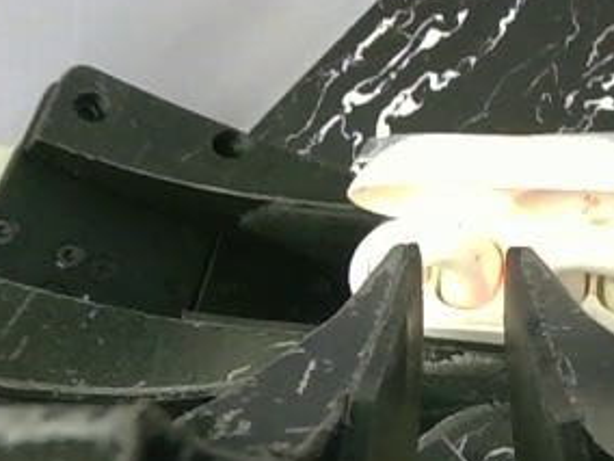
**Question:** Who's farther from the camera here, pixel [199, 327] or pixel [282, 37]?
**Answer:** Of pixel [199, 327] and pixel [282, 37], the more distant from the viewpoint is pixel [282, 37].

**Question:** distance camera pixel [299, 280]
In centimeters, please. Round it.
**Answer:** The distance from the camera to pixel [299, 280] is 23 centimetres.

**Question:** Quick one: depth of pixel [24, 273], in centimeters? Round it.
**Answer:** Relative to the camera, pixel [24, 273] sits at a depth of 20 centimetres.

